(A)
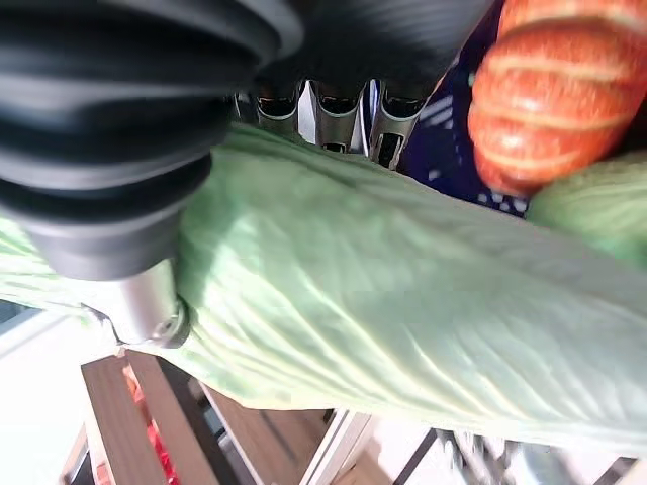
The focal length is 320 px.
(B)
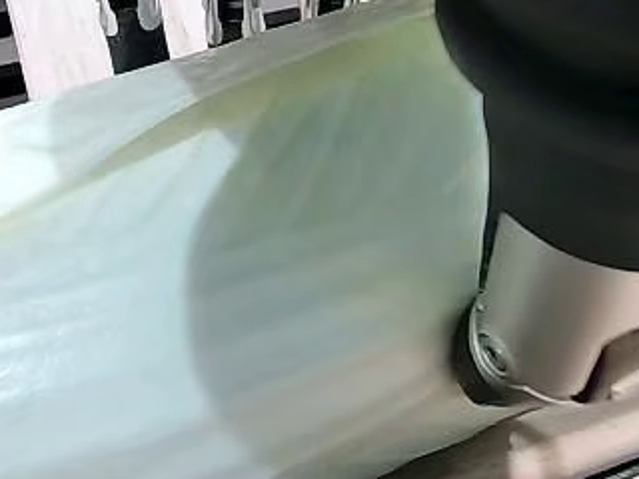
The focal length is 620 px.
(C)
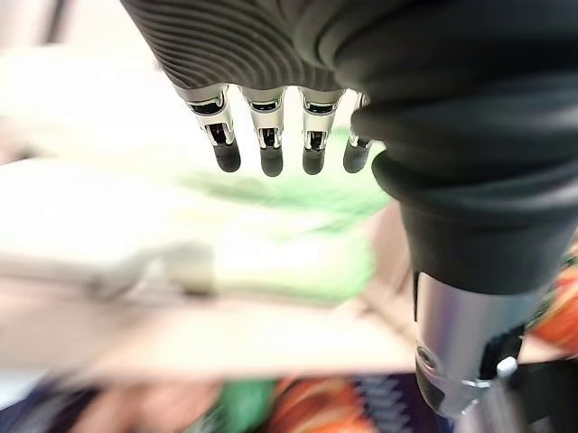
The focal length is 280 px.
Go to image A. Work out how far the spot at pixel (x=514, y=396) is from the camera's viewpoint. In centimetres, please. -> 9.1
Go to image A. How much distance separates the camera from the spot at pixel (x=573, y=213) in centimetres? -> 28.8
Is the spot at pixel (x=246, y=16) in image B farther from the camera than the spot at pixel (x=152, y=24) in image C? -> Yes.
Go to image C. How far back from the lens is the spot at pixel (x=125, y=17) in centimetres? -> 21.8
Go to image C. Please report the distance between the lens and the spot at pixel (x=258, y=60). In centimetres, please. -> 7.3
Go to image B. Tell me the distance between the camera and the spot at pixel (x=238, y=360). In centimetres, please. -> 10.2
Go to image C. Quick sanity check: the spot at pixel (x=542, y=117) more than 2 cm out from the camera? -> Yes.
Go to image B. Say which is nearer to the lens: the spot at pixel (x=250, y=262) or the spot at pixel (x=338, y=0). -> spot at pixel (x=250, y=262)
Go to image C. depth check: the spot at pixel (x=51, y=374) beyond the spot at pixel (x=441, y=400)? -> Yes.
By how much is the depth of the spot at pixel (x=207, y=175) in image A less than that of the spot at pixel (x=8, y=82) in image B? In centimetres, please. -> 8.6
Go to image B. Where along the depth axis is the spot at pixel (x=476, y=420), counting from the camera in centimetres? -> 11.6
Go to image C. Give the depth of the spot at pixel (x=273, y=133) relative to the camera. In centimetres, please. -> 14.8
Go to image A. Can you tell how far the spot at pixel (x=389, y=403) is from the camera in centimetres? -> 9.6
